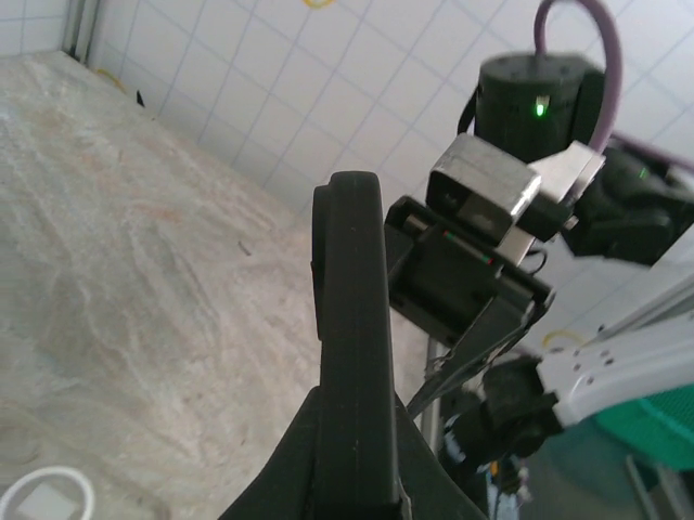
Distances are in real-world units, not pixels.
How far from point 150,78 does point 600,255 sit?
713 mm

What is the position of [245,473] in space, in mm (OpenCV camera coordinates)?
(-88, 186, 370)

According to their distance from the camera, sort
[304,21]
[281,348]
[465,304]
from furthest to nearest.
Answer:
[304,21]
[281,348]
[465,304]

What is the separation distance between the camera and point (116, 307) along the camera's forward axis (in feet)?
1.339

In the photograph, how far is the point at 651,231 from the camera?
0.269m

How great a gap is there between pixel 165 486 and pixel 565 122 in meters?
0.380

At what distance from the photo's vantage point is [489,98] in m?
0.242

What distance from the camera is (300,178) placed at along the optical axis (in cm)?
73.5

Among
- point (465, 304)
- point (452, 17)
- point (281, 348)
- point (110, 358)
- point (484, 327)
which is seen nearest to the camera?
point (484, 327)

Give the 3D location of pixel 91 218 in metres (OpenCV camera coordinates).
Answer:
(-0.279, -0.048, 0.462)

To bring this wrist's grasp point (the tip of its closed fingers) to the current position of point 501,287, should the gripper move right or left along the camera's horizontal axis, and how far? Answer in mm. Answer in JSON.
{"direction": "right", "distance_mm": 80}

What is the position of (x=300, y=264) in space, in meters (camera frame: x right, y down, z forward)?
(-0.064, 0.004, 0.608)

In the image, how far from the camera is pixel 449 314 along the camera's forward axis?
0.824 feet

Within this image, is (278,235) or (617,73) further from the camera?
(278,235)

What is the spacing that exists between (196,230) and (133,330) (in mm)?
174

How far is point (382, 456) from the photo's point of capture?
5.6 centimetres

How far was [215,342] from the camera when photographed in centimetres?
44.3

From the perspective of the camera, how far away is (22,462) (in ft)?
0.960

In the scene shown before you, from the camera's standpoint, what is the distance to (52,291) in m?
0.384

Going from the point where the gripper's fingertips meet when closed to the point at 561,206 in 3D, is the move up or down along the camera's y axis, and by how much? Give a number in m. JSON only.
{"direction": "up", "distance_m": 0.056}

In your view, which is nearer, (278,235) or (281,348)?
(281,348)

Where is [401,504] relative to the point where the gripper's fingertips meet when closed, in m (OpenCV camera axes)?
(0.006, -0.001, -0.041)

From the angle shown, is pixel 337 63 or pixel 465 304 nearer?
pixel 465 304

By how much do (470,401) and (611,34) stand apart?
495 mm

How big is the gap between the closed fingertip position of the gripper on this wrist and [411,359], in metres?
0.527

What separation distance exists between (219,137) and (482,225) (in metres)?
0.630

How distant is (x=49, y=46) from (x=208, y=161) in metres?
0.298
